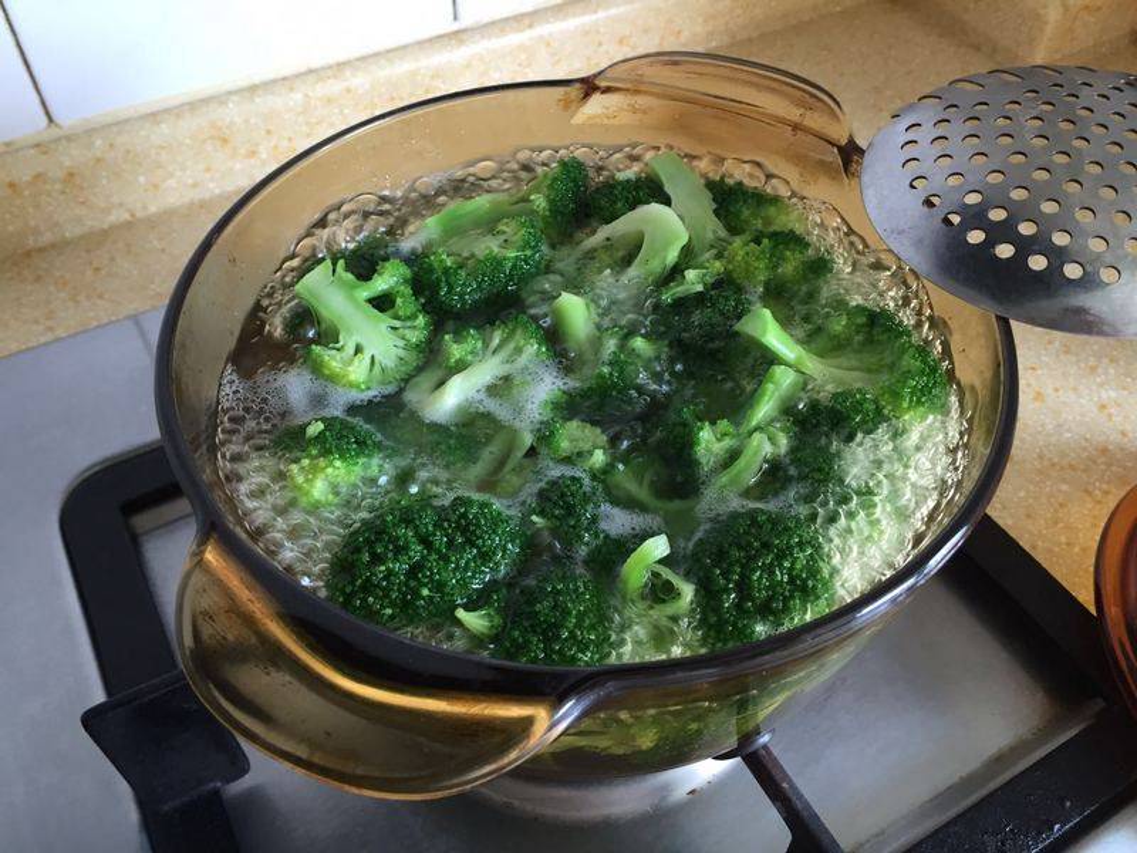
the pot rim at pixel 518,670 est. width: 0.193 metres
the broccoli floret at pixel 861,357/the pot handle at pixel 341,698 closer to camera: the pot handle
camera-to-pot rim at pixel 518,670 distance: 0.383 metres
